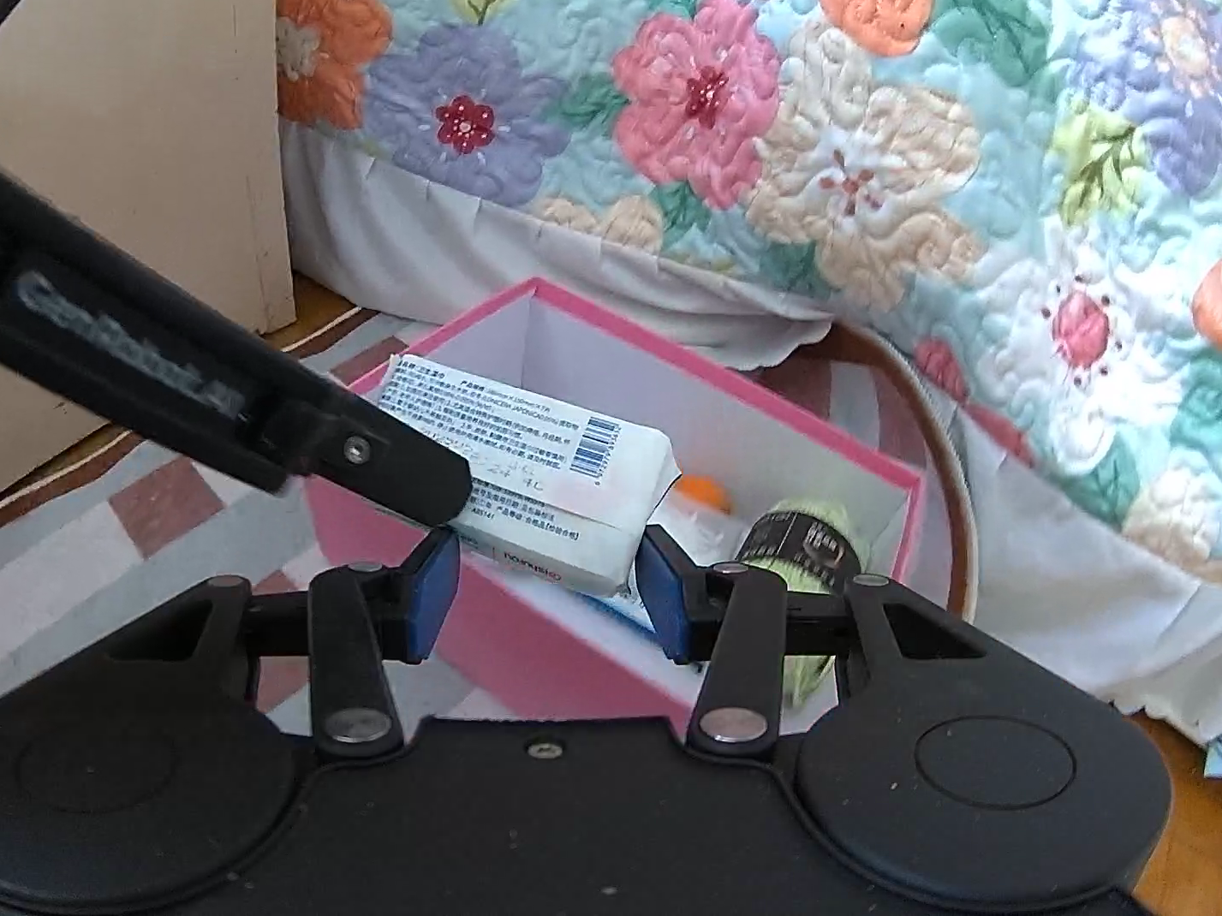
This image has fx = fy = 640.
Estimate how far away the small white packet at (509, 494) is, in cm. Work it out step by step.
Physical size: about 3.8 cm
Edge pixels: (491, 556), (540, 395)
Apparent size = sqrt((540 - 491)^2 + (556 - 395)^2) = 168 px
Depth = focal length * physical size / apparent size = 640 * 3.8 / 168 = 14.5 cm
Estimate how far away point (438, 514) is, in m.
0.13
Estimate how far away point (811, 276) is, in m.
0.38
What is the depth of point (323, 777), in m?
0.05
